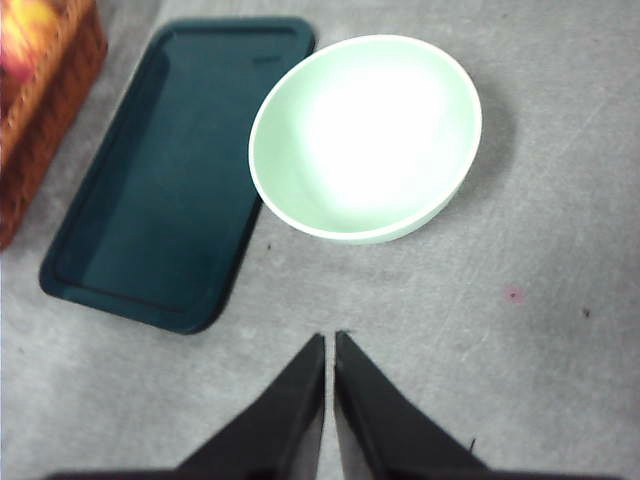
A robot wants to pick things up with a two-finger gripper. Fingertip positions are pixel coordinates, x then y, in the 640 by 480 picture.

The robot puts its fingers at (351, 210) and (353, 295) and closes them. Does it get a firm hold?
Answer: Yes

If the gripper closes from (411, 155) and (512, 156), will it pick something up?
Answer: Yes

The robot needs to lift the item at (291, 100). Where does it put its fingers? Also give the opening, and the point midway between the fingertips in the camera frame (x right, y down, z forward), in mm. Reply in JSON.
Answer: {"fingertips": [[241, 152], [327, 142]], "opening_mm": 64, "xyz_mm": [-31, -63, 312]}

